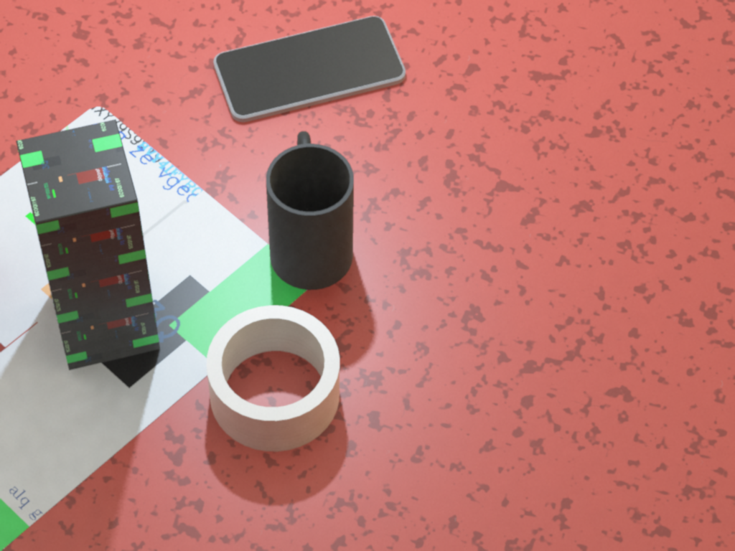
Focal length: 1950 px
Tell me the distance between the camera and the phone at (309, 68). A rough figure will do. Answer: 1.6 meters
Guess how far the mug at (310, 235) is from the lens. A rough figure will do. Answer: 1.5 meters
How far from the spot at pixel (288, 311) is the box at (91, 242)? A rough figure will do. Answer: 0.2 meters
